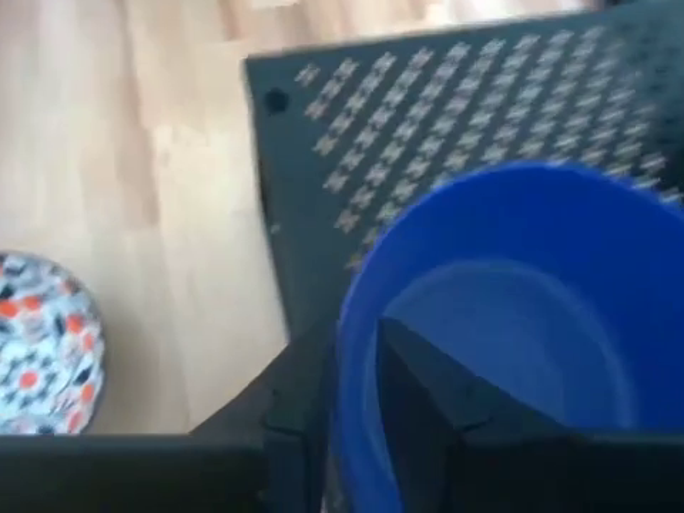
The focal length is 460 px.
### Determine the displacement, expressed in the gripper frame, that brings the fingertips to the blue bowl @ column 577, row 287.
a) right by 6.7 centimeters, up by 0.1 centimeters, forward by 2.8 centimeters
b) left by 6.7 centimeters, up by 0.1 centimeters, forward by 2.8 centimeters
a)

